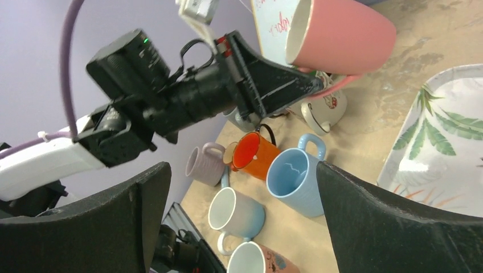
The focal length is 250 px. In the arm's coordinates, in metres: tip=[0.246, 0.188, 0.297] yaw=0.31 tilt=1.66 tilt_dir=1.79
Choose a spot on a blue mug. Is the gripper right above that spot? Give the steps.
Blue mug: at (299, 196)
Where the gripper would land: (420, 272)
Error right in the picture ≈ -0.098 m
Error up in the picture ≈ 0.118 m
Picture right, in the arm's axes = (cos(yaw), sin(yaw)) = (cos(0.31), sin(0.31)) = (0.952, 0.305)
Picture up, in the arm's axes = (-sin(yaw), cos(yaw)) = (-0.305, 0.952)
Move = error right × picture right + error up × picture up = -0.098 × (0.952, 0.305) + 0.118 × (-0.305, 0.952) = (-0.129, 0.082) m
Target = tip + move = (0.246, 0.188) + (-0.129, 0.082) = (0.117, 0.270) m
Length of the move = √((-0.129)² + 0.082²) = 0.153 m
Lined up (within 0.02 m)? 0.153 ≥ 0.02, so no
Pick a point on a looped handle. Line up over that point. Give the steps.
Looped handle: at (263, 125)
Where the gripper would land: (420, 272)
Error right in the picture ≈ -0.158 m
Error up in the picture ≈ 0.338 m
Picture right, in the arm's axes = (cos(yaw), sin(yaw)) = (cos(0.31), sin(0.31)) = (0.952, 0.305)
Picture up, in the arm's axes = (-sin(yaw), cos(yaw)) = (-0.305, 0.952)
Move = error right × picture right + error up × picture up = -0.158 × (0.952, 0.305) + 0.338 × (-0.305, 0.952) = (-0.254, 0.274) m
Target = tip + move = (0.246, 0.188) + (-0.254, 0.274) = (-0.008, 0.462) m
Length of the move = √((-0.254)² + 0.274²) = 0.374 m
Lined up already (within 0.02 m)? 0.374 ≥ 0.02, so no
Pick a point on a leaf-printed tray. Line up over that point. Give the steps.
Leaf-printed tray: at (432, 173)
Where the gripper would land: (420, 272)
Error right in the picture ≈ 0.067 m
Error up in the picture ≈ 0.105 m
Picture right, in the arm's axes = (cos(yaw), sin(yaw)) = (cos(0.31), sin(0.31)) = (0.952, 0.305)
Picture up, in the arm's axes = (-sin(yaw), cos(yaw)) = (-0.305, 0.952)
Move = error right × picture right + error up × picture up = 0.067 × (0.952, 0.305) + 0.105 × (-0.305, 0.952) = (0.032, 0.120) m
Target = tip + move = (0.246, 0.188) + (0.032, 0.120) = (0.278, 0.308) m
Length of the move = √(0.032² + 0.120²) = 0.124 m
Lined up already (within 0.02 m)? 0.124 ≥ 0.02, so no
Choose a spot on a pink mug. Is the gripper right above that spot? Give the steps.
Pink mug: at (341, 37)
Where the gripper would land: (420, 272)
Error right in the picture ≈ 0.080 m, after correcting for the viewing angle (in raw pixels, the point is left of the landing spot)
Error up in the picture ≈ 0.153 m
Picture right, in the arm's axes = (cos(yaw), sin(yaw)) = (cos(0.31), sin(0.31)) = (0.952, 0.305)
Picture up, in the arm's axes = (-sin(yaw), cos(yaw)) = (-0.305, 0.952)
Move = error right × picture right + error up × picture up = 0.080 × (0.952, 0.305) + 0.153 × (-0.305, 0.952) = (0.029, 0.170) m
Target = tip + move = (0.246, 0.188) + (0.029, 0.170) = (0.275, 0.358) m
Length of the move = √(0.029² + 0.170²) = 0.172 m
Lined up (within 0.02 m)? 0.172 ≥ 0.02, so no
